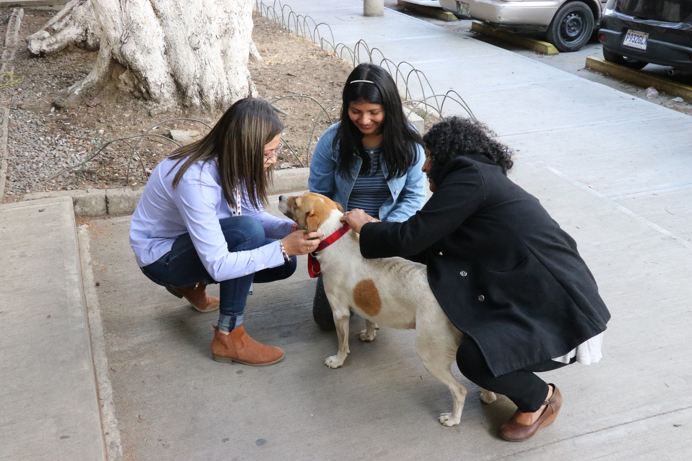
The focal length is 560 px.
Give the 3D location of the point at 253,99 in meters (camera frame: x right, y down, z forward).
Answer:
(-0.46, -0.65, 2.76)

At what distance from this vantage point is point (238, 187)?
2900 millimetres

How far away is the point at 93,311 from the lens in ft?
11.4

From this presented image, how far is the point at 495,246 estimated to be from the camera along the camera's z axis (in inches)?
96.6

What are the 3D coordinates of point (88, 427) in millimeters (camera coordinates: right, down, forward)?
(-1114, 856, 2430)

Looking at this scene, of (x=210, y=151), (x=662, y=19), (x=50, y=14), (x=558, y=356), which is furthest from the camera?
(x=50, y=14)

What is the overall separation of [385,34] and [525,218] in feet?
32.2

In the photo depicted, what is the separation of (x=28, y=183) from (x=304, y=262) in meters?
2.65

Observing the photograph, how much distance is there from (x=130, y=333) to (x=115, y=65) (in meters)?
4.07

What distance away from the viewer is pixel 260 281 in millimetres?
3447

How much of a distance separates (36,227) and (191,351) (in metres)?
1.73

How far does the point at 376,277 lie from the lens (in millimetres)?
2799

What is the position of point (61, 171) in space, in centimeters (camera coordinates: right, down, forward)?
(-262, -55, 515)

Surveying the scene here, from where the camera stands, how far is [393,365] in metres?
3.14

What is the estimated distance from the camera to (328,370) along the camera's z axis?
123 inches

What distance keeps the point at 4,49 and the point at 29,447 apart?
921 centimetres

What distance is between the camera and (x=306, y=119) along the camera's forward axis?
6.64m

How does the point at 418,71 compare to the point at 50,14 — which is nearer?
the point at 418,71

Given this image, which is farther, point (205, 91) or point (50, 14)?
point (50, 14)

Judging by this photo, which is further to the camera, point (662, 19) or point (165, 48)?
point (662, 19)

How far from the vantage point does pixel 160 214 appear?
9.84 feet

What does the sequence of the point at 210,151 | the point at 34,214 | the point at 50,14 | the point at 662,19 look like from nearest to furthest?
1. the point at 210,151
2. the point at 34,214
3. the point at 662,19
4. the point at 50,14

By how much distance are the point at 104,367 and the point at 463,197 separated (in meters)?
2.11
